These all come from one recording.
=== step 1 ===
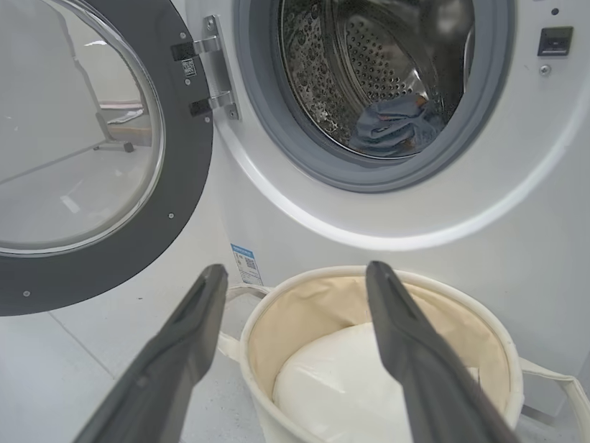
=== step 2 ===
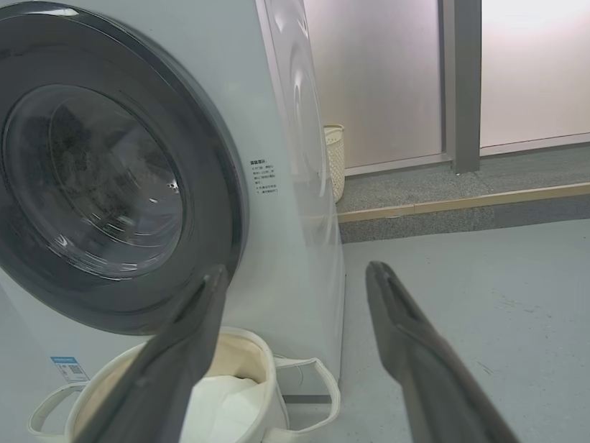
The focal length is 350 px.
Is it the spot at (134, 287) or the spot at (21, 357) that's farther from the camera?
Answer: the spot at (21, 357)
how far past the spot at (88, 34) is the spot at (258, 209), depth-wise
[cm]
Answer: roughly 11.6 centimetres
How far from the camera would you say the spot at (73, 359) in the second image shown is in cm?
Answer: roughly 73.9 centimetres
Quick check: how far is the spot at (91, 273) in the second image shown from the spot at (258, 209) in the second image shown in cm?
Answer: roughly 31.2 centimetres
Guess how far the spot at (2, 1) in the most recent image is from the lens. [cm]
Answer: roughly 42.5 centimetres
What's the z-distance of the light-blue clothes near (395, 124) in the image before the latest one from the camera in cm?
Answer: roughly 51.4 centimetres
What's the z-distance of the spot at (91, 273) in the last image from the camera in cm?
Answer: roughly 58.5 centimetres
